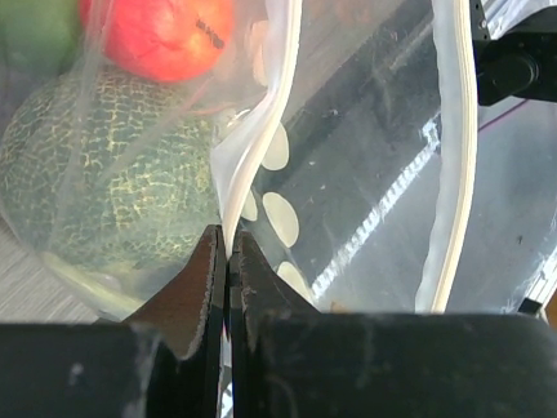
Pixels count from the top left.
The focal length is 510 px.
the point at (264, 213) z distance from camera ... 44.0 centimeters
the point at (405, 48) depth ... 51.2 centimeters
the point at (410, 341) z-depth ... 3.5 centimeters
the point at (431, 49) camera range ... 52.9 centimeters
